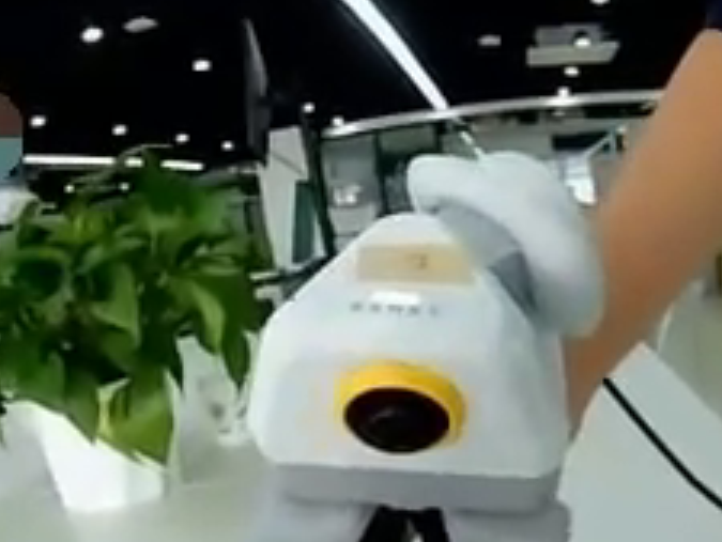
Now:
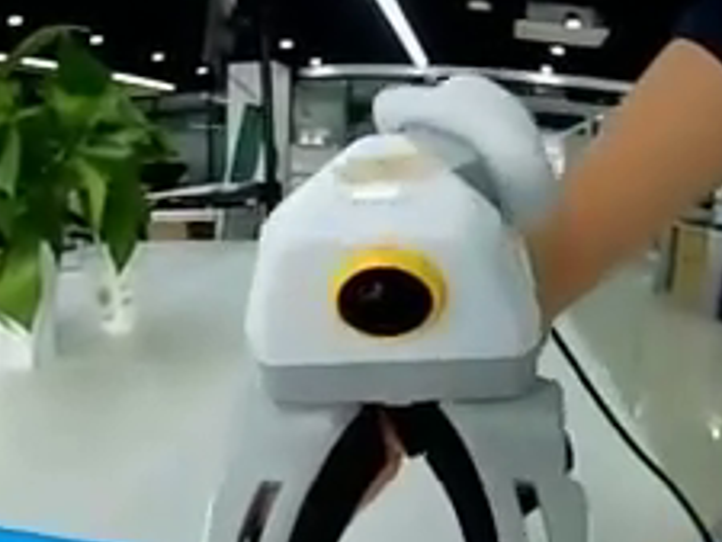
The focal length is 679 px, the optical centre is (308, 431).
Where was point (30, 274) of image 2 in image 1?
[158, 407]
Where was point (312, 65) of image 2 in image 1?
[335, 125]
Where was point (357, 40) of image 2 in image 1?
[376, 93]
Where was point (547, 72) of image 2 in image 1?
[564, 94]
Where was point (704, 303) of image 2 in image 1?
out of view
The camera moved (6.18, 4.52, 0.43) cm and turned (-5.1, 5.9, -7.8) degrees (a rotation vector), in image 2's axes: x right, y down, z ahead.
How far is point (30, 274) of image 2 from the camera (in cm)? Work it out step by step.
Match in image 1: (158, 407)
Lens distortion: too large to triangulate
Estimated depth ≈ 54.2 cm
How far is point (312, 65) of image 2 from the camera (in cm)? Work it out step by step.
Match in image 1: (335, 125)
Lens distortion: too large to triangulate
Estimated depth ≈ 503.3 cm
